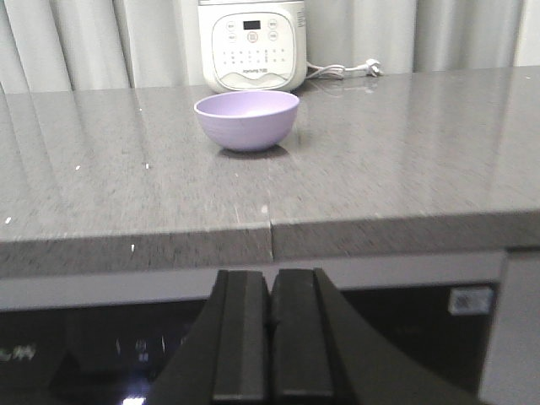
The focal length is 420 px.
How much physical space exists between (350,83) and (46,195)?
0.642 meters

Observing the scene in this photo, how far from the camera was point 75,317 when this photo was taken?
42.8 cm

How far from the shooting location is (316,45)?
94.3 centimetres

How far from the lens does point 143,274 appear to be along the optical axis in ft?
1.336

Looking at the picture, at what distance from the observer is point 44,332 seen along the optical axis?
1.426 feet

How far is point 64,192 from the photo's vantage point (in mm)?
457

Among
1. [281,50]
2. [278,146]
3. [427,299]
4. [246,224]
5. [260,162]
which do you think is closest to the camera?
[246,224]

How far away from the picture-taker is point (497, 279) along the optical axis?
16.59 inches

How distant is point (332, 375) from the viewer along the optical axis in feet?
0.249

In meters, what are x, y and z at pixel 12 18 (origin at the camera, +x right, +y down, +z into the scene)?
(-0.552, -0.364, 0.896)

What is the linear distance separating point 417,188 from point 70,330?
0.383 metres

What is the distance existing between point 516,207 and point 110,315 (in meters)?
0.402

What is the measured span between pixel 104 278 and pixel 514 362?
0.445 metres

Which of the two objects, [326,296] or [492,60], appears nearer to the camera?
[326,296]

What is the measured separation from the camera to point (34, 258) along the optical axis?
15.06 inches

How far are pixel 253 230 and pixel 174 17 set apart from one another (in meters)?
0.713

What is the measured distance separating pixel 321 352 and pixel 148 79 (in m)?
0.966

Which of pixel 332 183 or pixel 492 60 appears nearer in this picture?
pixel 332 183

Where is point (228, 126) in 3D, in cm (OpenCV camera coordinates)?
(-5.1, -7.5, 49.2)

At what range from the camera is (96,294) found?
41.7 cm

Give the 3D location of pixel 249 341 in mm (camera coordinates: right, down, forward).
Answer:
(-4, 30, 84)

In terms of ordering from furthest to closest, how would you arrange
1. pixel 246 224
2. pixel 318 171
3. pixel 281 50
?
1. pixel 281 50
2. pixel 318 171
3. pixel 246 224

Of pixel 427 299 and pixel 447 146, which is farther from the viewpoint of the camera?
pixel 447 146
